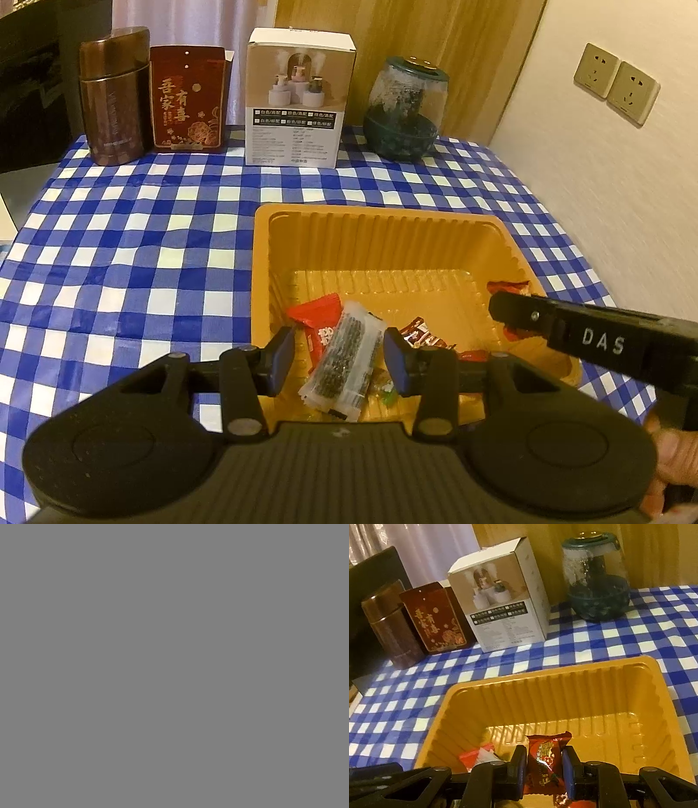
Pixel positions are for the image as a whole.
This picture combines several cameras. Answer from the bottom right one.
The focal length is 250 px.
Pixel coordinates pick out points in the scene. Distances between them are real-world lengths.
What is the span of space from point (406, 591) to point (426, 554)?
1.023 meters

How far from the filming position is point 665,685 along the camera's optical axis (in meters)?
0.232

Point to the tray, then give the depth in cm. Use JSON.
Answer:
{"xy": [665, 699], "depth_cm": 21.9}

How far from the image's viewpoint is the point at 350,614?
2.333 feet

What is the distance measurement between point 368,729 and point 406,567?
125.4 centimetres

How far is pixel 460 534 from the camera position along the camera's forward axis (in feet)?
4.138

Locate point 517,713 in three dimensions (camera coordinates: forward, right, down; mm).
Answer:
(334, -8, 62)

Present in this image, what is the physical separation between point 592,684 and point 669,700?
0.318 ft

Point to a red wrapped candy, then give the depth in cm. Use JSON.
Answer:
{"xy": [545, 761], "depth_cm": 12.7}

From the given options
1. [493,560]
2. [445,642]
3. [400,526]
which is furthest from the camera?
[400,526]

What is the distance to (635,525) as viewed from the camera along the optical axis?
455 mm

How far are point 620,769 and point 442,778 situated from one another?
221 millimetres

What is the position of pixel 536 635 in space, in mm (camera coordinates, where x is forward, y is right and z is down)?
(479, 24, -57)

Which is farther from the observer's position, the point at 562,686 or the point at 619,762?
the point at 562,686

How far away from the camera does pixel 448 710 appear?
0.317 meters

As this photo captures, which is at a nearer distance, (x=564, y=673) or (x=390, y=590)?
(x=564, y=673)

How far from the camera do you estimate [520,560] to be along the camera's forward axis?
40.1 centimetres

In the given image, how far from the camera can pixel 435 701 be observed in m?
0.440

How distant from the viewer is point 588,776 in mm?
88
